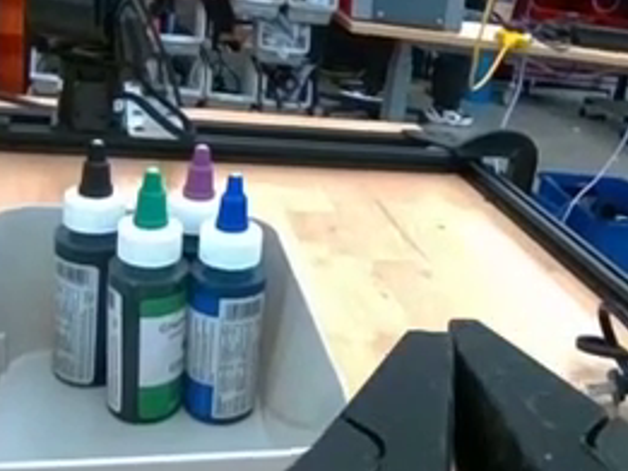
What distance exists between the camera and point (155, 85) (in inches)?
28.92

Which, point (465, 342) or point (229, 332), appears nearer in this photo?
point (465, 342)

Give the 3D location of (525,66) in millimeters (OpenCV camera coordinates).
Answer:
(726, -579, 2599)

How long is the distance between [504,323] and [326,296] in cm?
12.0

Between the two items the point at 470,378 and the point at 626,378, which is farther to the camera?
the point at 626,378

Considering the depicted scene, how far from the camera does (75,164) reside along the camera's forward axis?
676 millimetres

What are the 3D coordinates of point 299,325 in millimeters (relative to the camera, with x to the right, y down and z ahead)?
(-6, 40, 347)

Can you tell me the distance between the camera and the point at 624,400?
1.390 feet

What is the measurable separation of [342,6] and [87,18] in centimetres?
178.0

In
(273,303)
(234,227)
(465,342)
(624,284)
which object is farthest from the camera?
(624,284)

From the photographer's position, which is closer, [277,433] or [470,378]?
[470,378]

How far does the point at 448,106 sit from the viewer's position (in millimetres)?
3531

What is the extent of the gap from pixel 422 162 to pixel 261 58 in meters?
1.53

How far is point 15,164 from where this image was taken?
0.66 metres

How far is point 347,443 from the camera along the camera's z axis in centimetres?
6.9

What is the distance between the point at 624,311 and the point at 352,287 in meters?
0.19

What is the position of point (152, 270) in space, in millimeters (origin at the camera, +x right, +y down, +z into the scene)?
(-67, 15, 336)

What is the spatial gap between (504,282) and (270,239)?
252 mm

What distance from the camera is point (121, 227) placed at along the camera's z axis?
1.111 feet

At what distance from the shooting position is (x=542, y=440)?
67 millimetres

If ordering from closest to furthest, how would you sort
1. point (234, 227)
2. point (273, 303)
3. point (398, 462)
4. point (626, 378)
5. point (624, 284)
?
point (398, 462) < point (234, 227) < point (273, 303) < point (626, 378) < point (624, 284)

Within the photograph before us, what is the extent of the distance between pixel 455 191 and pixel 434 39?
1.64m

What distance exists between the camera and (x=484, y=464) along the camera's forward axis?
0.261ft
